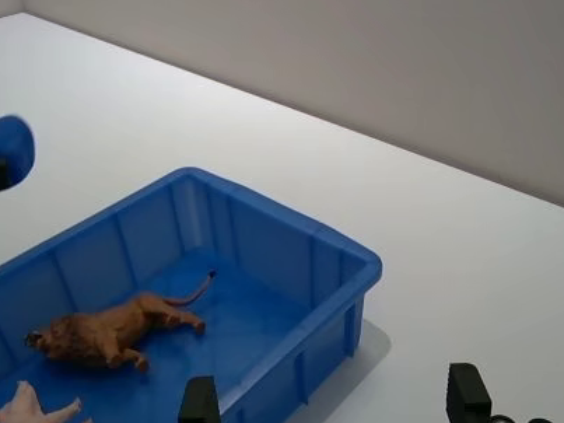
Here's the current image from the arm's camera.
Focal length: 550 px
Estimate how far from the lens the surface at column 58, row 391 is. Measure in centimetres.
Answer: Estimated at 34.1 cm.
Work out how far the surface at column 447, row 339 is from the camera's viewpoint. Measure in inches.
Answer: Estimated at 14.4 in.
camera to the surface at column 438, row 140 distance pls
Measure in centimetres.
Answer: The camera is 55.1 cm from the surface at column 438, row 140.
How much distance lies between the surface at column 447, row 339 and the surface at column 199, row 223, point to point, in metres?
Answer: About 0.203 m.
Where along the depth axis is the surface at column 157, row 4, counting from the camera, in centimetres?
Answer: The depth is 74.2 cm.
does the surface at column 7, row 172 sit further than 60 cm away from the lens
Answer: No.
